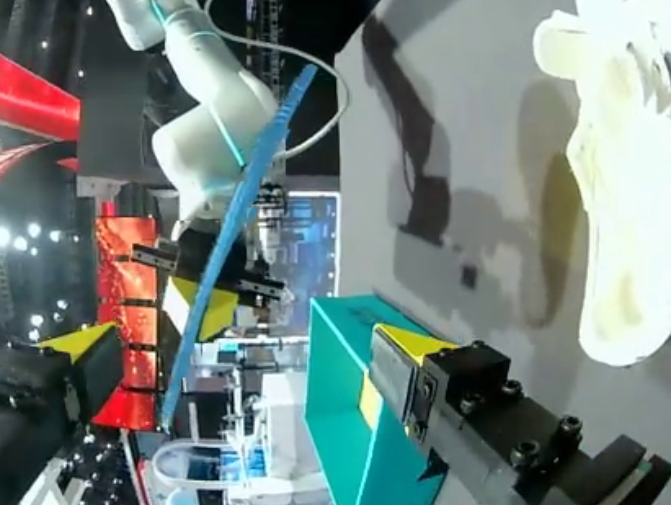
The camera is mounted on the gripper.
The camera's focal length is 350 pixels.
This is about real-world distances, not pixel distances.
From the spot at pixel (53, 376) to the spot at pixel (119, 151) it is 8ft.
The image puts the spot at pixel (119, 151) at a depth of 6ft.
The estimated depth of the spot at pixel (100, 74) from the camera is 6ft.
Of the spot at pixel (139, 294) and the spot at pixel (53, 376), nearest the camera position is the spot at pixel (53, 376).
Seen from the camera, the spot at pixel (146, 365) lies at a depth of 19ft.
The nearer to the camera, of the spot at pixel (474, 125) and the spot at pixel (359, 376), is the spot at pixel (474, 125).
